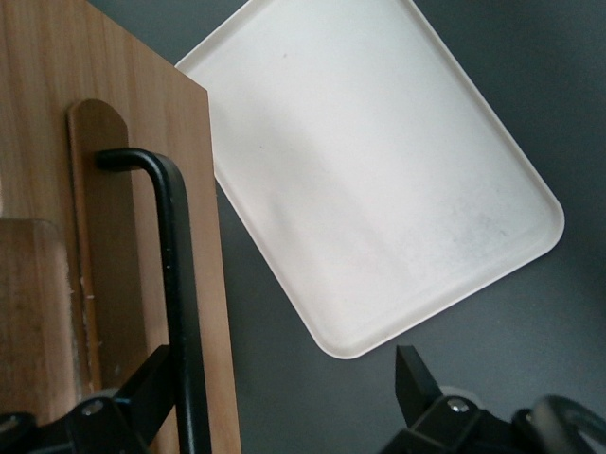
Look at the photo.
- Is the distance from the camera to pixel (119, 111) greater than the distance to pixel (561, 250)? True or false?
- False
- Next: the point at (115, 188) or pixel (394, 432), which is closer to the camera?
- The point at (115, 188)
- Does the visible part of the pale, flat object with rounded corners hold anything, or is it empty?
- It is empty.
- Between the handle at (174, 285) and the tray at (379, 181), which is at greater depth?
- The tray
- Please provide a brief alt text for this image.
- A wooden panel with a black handle stands in front of a white tray on a dark grey surface, with a robotic gripper at the lower edge.
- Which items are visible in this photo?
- The photo shows a white tray, a wooden panel with a black handle, a dark grey surface, and black gripper parts.
